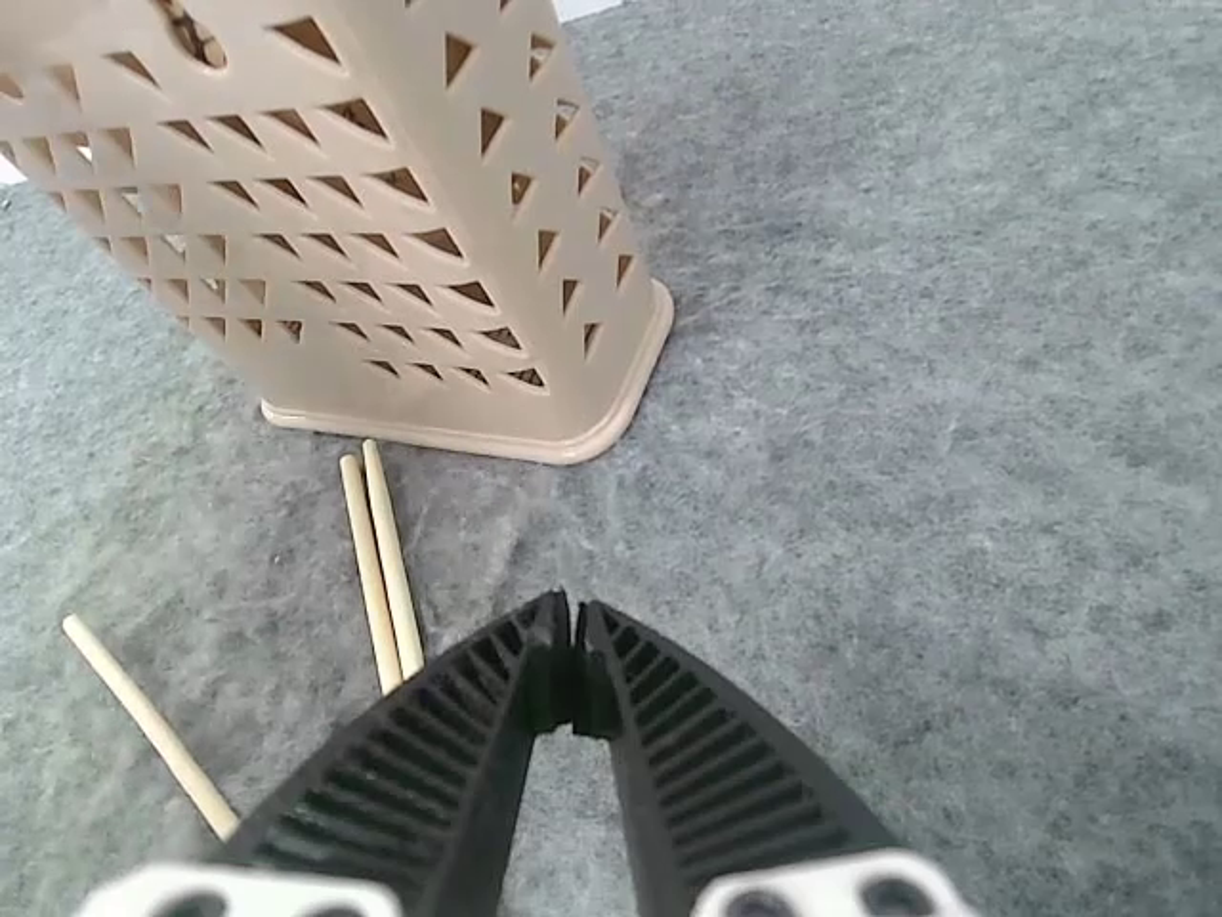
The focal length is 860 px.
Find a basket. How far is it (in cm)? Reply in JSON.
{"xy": [384, 232], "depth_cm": 18.4}
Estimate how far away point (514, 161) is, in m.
0.186
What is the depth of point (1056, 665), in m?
0.174
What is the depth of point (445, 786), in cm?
8.7
